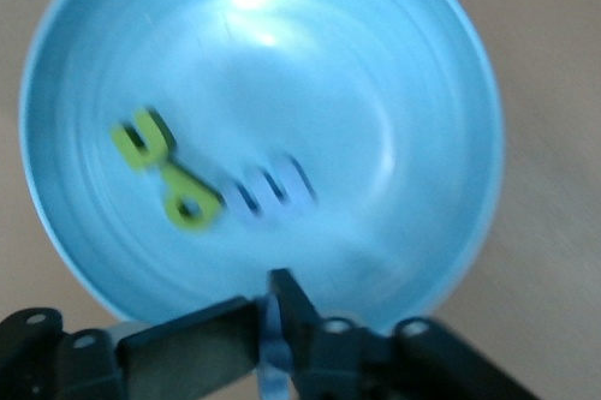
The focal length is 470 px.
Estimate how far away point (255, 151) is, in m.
0.214
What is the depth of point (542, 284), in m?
0.227
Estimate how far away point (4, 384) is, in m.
0.091
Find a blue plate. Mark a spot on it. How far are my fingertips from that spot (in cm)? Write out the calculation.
Where the fingertips would meet: pixel (269, 308), depth ≈ 16.4 cm
Blue plate: pixel (277, 28), depth ≈ 20.3 cm
Ahead = object depth - fingertip depth = 20.3 - 16.4 = 3.9 cm
Right of the fingertips ≈ 0.1 cm
Down from the fingertips ≈ -10.8 cm
Total distance = √(ahead² + right² + down²) = √(3.9² + 0.1² + (-10.8)²) = 11.5 cm
